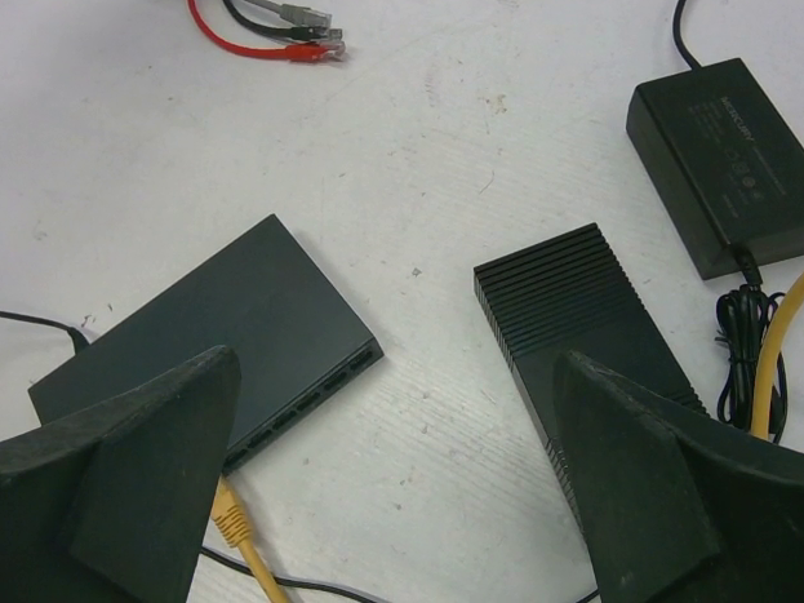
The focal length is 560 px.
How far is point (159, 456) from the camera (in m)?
0.100
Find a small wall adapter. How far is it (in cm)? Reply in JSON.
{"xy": [750, 202], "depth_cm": 25.6}
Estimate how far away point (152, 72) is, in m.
0.422
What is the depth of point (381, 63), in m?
0.386
